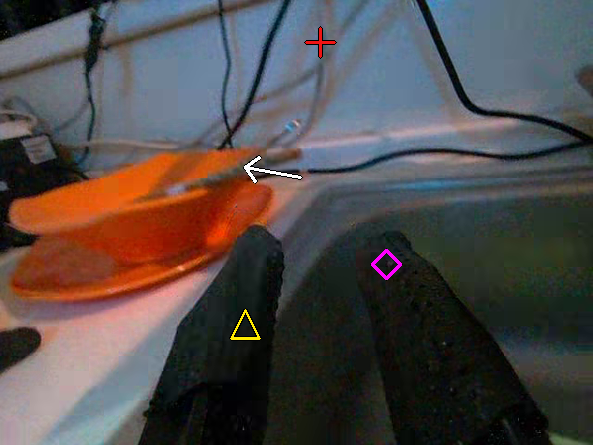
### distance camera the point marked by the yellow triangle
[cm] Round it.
It's roughly 7 centimetres from the lens.

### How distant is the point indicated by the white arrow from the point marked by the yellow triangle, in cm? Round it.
About 16 centimetres apart.

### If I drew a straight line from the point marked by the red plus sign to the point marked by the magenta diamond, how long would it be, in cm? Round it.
About 34 centimetres apart.

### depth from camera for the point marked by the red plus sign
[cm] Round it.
It's roughly 37 centimetres from the lens.

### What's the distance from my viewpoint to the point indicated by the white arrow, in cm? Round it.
The point indicated by the white arrow sits about 22 centimetres away.

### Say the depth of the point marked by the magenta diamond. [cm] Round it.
Depth: 8 centimetres.

